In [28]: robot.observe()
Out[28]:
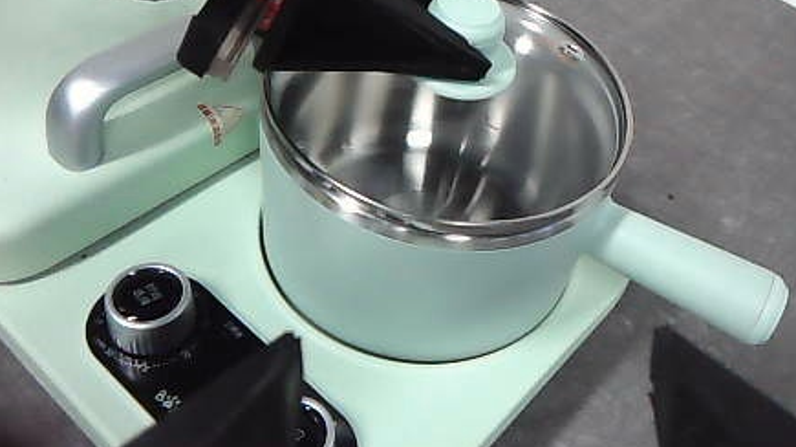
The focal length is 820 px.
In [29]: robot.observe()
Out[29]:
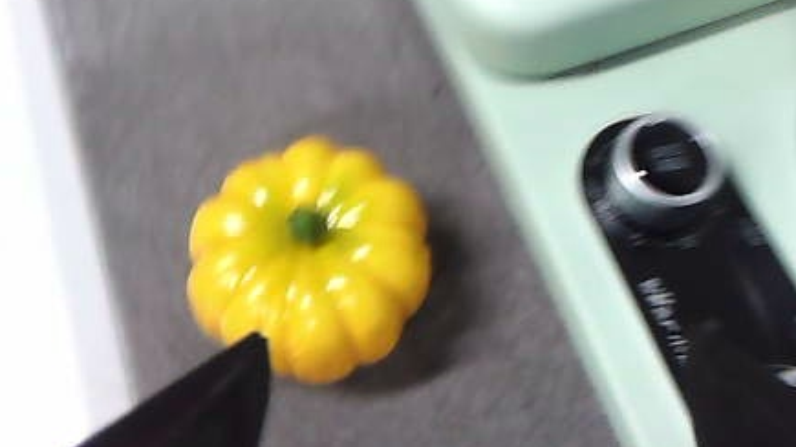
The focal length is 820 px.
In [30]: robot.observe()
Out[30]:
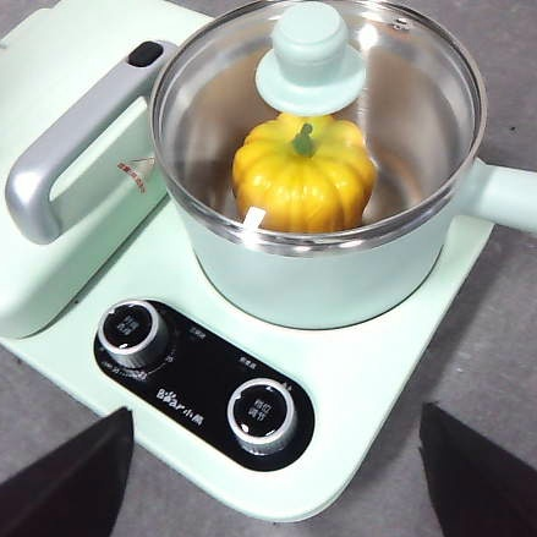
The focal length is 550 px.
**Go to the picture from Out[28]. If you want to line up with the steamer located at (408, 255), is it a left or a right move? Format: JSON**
{"answer": "left"}

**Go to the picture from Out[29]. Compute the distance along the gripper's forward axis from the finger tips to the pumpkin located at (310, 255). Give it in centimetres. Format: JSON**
{"answer_cm": 13.0}

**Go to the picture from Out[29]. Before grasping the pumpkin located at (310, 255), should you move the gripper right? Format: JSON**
{"answer": false}

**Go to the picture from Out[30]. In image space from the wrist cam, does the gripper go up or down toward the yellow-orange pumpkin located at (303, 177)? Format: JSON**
{"answer": "up"}

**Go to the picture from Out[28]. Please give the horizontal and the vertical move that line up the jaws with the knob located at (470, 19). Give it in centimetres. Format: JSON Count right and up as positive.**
{"right_cm": -0.2, "up_cm": 0.6}

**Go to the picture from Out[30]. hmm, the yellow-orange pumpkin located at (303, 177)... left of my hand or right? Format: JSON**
{"answer": "right"}

